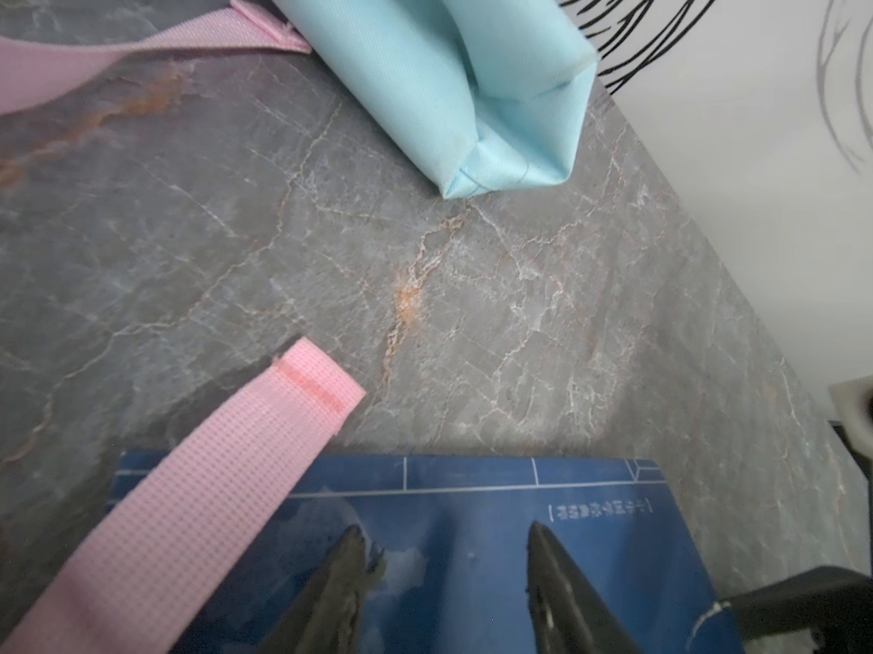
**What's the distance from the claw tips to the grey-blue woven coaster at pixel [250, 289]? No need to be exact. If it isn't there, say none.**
none

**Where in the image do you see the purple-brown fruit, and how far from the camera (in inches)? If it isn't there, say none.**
none

